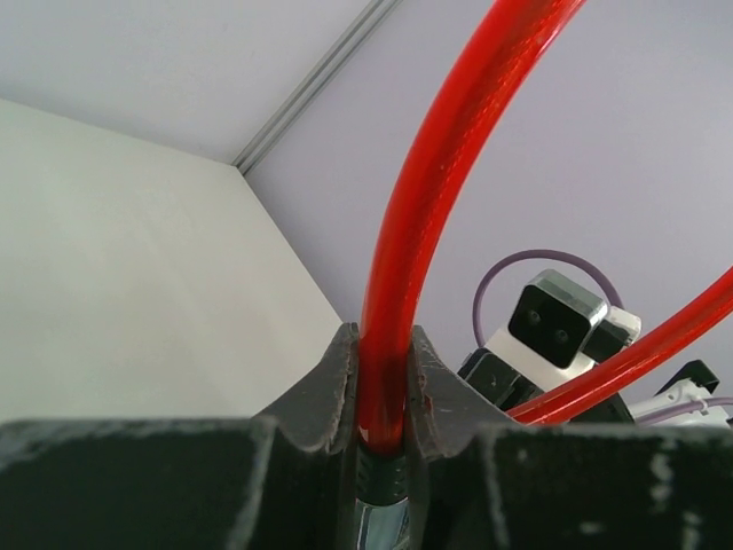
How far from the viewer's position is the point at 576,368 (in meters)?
0.26

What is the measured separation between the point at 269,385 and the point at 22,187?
1.184 feet

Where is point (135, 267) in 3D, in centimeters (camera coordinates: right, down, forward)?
(-27.8, -0.9, 60.9)

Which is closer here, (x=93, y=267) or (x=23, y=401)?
(x=23, y=401)

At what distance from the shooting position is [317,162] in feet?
3.21

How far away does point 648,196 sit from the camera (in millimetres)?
718

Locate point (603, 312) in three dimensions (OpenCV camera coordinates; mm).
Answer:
(124, 19, 251)

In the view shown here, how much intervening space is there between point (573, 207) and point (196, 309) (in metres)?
0.58

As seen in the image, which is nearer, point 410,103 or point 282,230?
point 410,103

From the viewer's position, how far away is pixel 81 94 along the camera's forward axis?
708 millimetres

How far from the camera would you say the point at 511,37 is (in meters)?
0.08

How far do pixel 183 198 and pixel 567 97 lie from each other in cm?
63.1

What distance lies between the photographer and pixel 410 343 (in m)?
0.12

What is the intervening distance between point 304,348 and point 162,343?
0.778 feet

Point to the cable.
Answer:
(442, 172)

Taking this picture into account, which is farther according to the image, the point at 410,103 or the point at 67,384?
the point at 410,103

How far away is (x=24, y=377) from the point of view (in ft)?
1.39

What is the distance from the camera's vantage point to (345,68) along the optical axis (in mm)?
951
